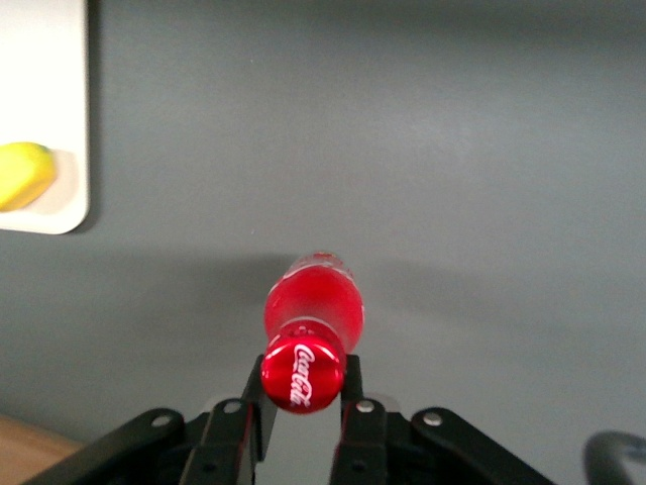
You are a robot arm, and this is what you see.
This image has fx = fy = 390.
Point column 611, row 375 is 0.0 cm above the table.
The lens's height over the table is 41.1 cm.
